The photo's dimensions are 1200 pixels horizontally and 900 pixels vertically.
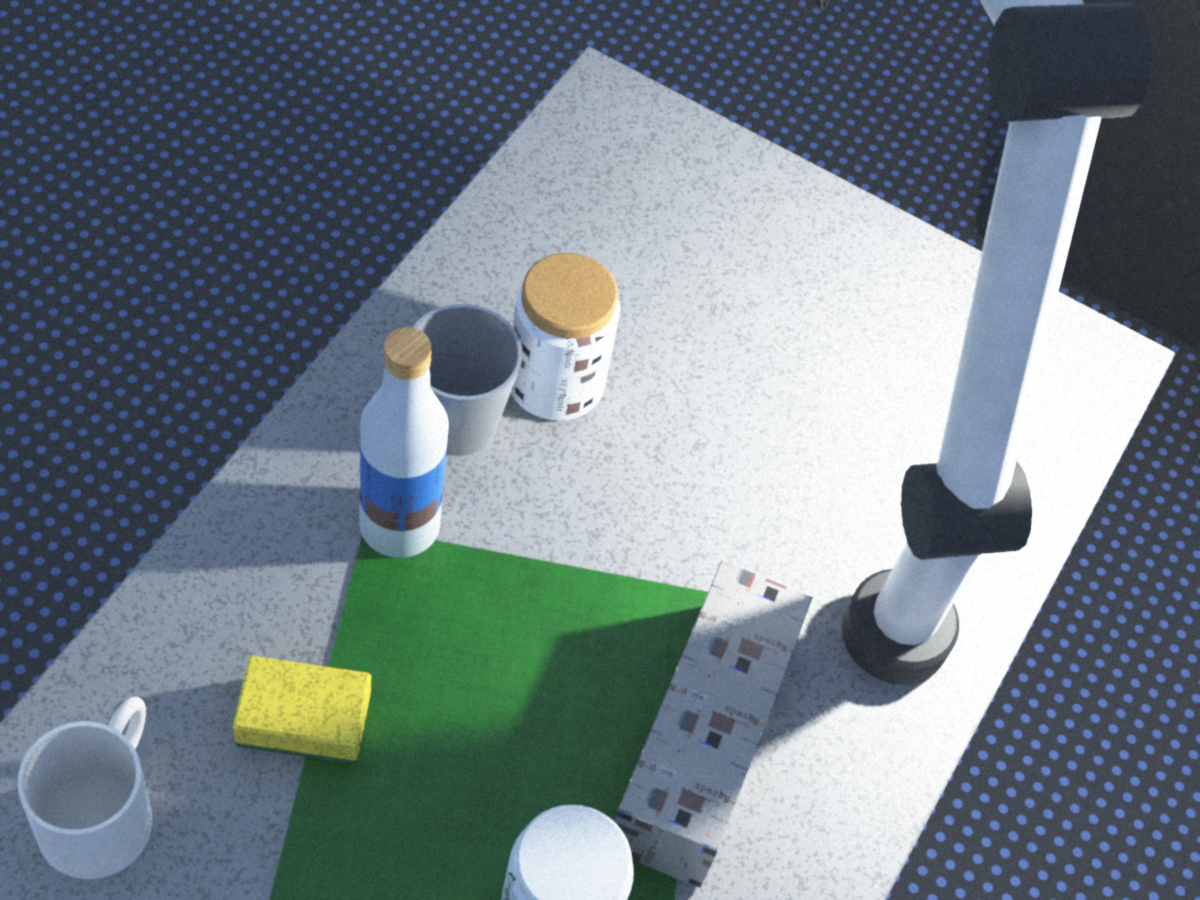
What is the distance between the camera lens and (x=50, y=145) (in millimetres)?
2507

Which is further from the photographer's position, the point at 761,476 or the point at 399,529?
the point at 761,476

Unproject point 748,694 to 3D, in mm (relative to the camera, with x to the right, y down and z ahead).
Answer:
(102, 168, 1294)

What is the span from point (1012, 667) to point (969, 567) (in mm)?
1019

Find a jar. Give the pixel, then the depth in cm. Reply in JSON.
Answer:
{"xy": [564, 335], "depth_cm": 138.6}

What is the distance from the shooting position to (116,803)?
1.277 m

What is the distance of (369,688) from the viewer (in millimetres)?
1318

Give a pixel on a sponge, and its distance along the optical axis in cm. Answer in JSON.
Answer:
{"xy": [302, 710], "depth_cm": 129.3}

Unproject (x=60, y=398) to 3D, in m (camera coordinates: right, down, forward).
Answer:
(-0.658, -0.063, 2.303)

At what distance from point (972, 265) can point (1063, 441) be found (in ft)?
0.601

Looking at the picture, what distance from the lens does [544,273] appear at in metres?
1.403

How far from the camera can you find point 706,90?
2693mm

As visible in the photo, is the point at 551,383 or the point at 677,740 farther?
the point at 551,383

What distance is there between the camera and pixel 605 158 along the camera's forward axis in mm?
1633

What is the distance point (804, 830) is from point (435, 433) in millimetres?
380

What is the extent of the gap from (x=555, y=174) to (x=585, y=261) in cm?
22.7

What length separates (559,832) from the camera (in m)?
1.203

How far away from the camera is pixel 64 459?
225.9 cm

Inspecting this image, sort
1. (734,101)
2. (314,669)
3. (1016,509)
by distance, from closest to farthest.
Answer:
(1016,509), (314,669), (734,101)
